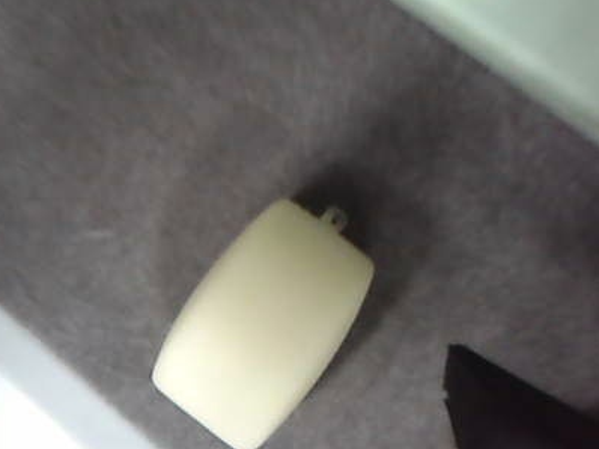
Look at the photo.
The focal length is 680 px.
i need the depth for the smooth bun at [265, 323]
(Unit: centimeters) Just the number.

16.1

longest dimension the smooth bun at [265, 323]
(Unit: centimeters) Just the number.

7.1

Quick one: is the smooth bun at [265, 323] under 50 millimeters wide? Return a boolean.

true

